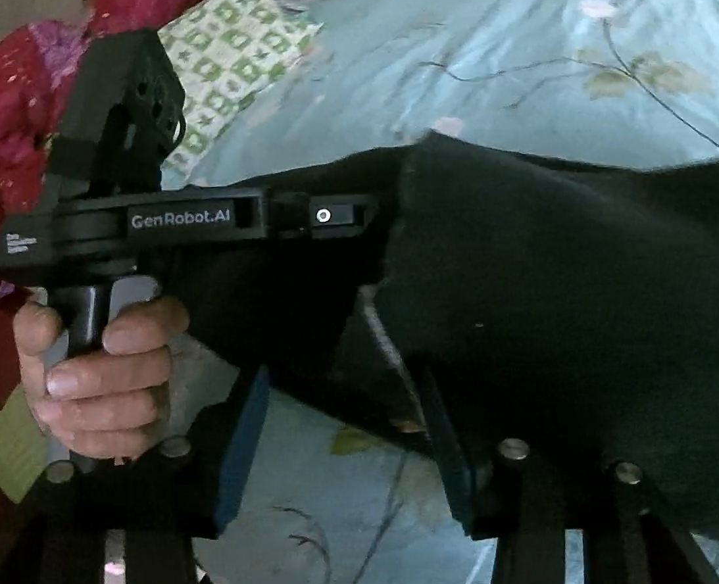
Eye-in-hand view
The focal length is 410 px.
### Depth check: is the point at (448, 544) in front of the point at (451, 45) from the camera's point of view? Reply YES or NO.
YES

### What is the distance between the camera and the point at (500, 37)? No need to be exact. Don't use digits.
Ten inches

### Tell me the distance from the camera to the point at (28, 321). No need to be exact. Don't use digits.
Five inches

### How far into the scene is the point at (212, 460), counting from the camera? No need to be exact. Don't use digits.
Three inches

### For the point at (141, 404) and the point at (367, 132), which is farther from the camera?
The point at (367, 132)

### What's the length of the vector from the point at (500, 37) to the point at (212, 460)? No need to be exact. Don't use digits.
Thirteen inches

